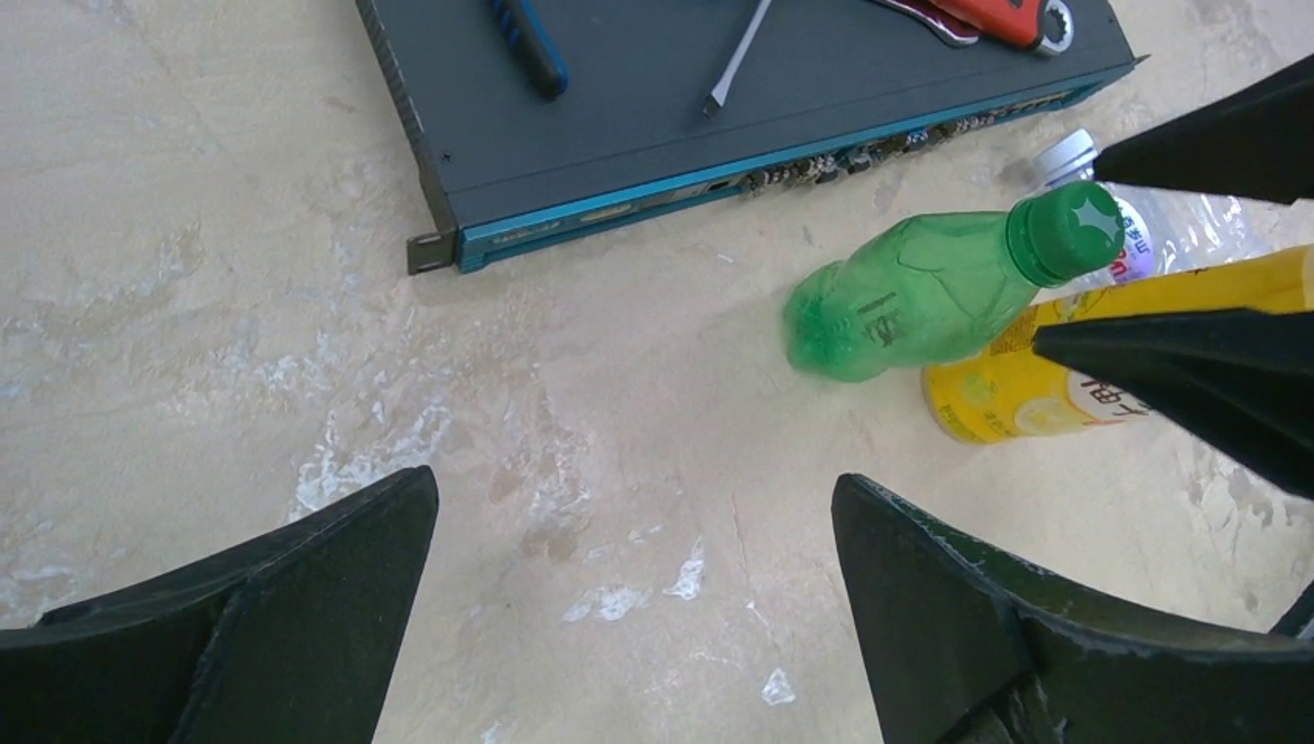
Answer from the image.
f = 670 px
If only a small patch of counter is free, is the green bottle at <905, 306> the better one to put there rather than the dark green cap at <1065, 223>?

no

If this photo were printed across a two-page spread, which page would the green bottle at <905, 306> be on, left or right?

right

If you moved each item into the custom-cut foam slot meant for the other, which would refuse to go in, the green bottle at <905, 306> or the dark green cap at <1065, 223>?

the green bottle

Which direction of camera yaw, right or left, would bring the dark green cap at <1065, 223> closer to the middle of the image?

right

